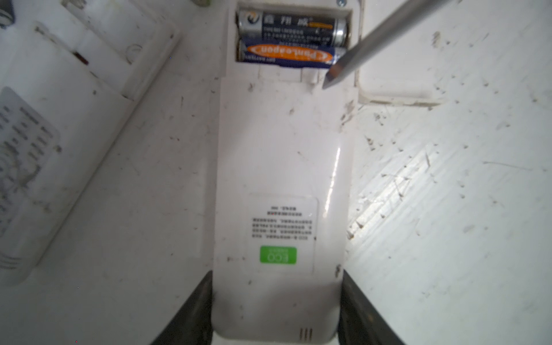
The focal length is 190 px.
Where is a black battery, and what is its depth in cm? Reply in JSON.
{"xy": [323, 31], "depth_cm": 7.7}
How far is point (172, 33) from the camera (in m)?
0.093
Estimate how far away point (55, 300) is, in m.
0.110
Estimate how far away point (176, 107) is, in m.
0.096
